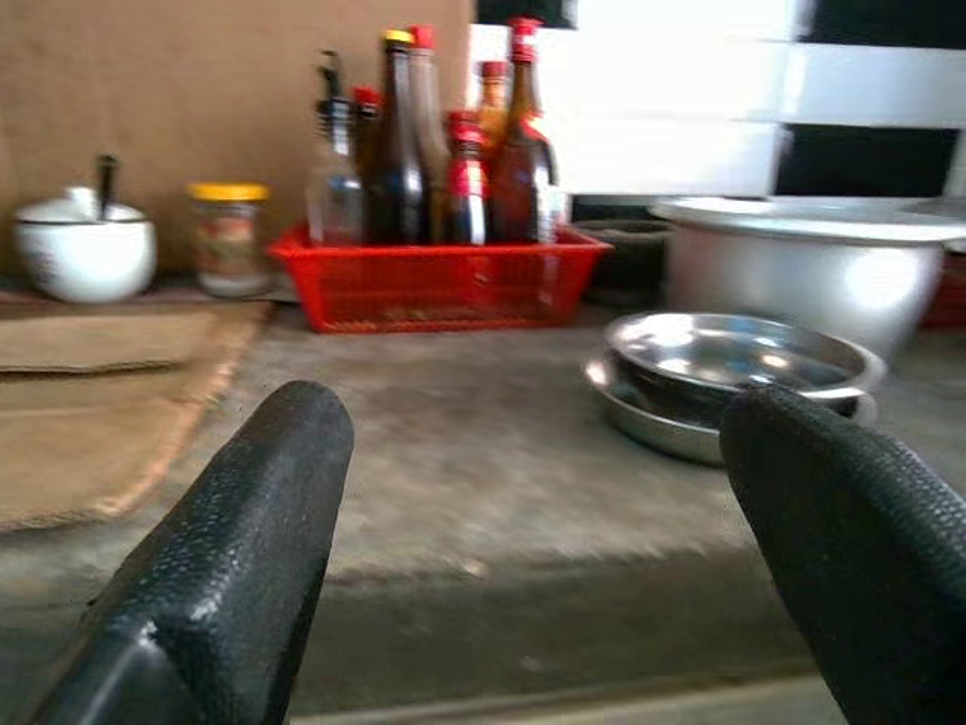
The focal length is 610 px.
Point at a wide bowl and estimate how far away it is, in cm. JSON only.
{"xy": [689, 361], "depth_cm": 43.6}
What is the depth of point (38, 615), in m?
0.233
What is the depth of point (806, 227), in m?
0.419
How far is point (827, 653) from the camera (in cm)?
7.5
